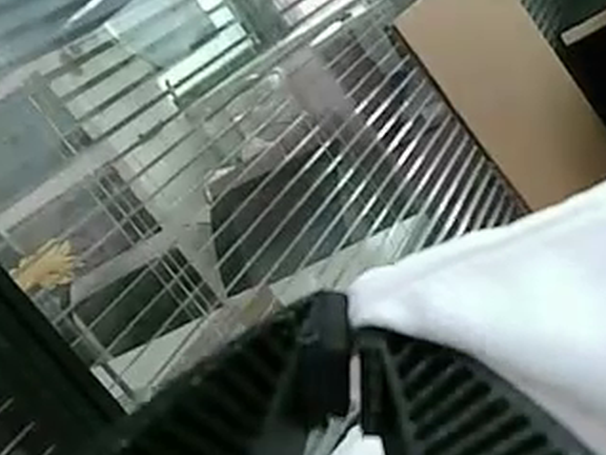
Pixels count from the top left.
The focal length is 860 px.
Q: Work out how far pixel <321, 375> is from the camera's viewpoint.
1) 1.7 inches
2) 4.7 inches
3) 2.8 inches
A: 2)
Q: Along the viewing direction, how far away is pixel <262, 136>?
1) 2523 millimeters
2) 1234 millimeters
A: 2)
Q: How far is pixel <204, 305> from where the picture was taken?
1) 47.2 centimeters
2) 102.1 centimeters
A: 2)
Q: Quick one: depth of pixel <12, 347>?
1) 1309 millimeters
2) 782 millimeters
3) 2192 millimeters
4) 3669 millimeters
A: 2)
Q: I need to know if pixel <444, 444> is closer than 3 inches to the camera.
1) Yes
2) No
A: 2)
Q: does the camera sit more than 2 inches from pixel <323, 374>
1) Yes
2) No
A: 1)
